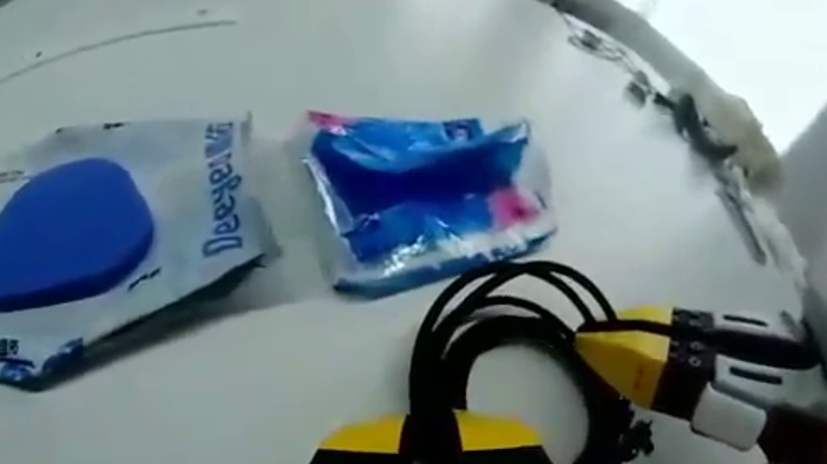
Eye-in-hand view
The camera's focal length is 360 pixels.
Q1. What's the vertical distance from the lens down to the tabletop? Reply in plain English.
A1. The camera is at 13.3 cm.

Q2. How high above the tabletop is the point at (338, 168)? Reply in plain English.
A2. It's 3.0 cm up.

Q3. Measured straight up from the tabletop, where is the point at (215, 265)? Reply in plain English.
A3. Its height is 1.9 cm.

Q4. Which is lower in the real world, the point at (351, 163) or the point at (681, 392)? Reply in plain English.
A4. The point at (351, 163) is lower.

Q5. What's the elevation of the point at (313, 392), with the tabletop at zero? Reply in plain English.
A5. It's 0.0 cm up.

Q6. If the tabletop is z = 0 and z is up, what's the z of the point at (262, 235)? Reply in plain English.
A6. It's 2.3 cm up.

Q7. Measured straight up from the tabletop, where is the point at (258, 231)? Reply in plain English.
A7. Its height is 2.3 cm.

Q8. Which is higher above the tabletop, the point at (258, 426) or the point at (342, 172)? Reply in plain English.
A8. The point at (342, 172) is higher.

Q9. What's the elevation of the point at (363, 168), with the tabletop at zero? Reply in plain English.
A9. Its height is 2.9 cm.

